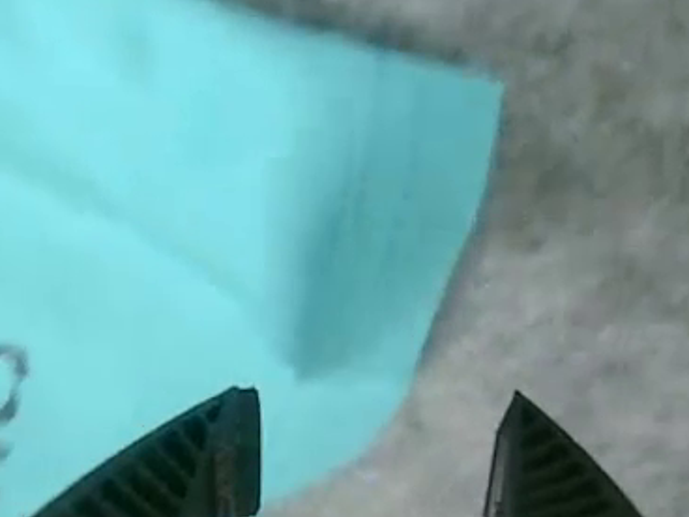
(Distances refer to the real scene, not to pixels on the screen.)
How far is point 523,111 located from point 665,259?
36 millimetres

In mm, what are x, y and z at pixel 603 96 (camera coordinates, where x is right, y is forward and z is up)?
(39, 129, 24)

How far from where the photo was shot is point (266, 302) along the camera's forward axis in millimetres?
142

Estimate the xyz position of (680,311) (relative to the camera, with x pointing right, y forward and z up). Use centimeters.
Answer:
(5.7, 14.6, -0.9)

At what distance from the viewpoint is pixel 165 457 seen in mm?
110

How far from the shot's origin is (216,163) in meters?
0.131

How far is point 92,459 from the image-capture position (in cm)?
16.0

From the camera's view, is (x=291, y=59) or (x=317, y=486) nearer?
(x=291, y=59)

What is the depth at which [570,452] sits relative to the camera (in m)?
0.111

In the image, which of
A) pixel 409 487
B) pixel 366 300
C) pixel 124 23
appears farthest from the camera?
pixel 409 487

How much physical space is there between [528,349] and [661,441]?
3.3cm

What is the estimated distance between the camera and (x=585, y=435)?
0.158 metres

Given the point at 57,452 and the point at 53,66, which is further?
the point at 57,452

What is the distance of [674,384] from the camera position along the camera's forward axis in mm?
153

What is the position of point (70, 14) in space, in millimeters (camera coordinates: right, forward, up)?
(-39, 121, 35)

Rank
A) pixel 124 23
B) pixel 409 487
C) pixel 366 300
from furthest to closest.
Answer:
pixel 409 487, pixel 366 300, pixel 124 23

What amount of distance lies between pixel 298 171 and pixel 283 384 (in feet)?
0.135

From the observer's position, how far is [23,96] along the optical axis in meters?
0.126

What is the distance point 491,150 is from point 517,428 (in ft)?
0.142

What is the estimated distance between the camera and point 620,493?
103 mm

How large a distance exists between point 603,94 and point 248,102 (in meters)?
0.053

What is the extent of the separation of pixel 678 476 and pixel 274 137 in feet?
0.331

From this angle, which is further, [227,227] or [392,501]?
[392,501]
